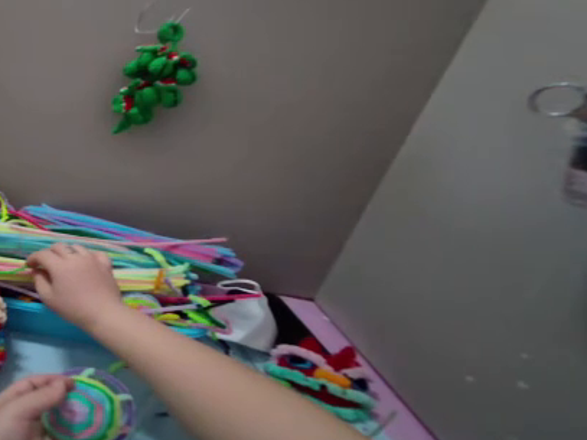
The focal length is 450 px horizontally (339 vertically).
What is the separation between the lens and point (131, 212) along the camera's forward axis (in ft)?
2.690

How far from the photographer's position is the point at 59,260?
433mm

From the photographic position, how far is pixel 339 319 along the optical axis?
82.8 cm

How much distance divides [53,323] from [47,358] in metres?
0.078

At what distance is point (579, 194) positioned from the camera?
0.463m

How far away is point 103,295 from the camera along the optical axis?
439mm

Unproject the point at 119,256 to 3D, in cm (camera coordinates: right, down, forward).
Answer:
(-19.7, 7.1, 61.0)

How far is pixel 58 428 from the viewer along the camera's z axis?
35.5cm

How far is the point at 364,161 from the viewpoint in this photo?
3.077 ft

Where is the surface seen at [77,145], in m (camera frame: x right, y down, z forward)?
(-0.307, -0.163, 0.722)

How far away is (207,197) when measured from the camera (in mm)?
852

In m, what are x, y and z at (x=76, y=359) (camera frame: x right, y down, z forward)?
(-0.217, 0.224, 0.515)

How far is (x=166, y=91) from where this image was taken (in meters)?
0.556
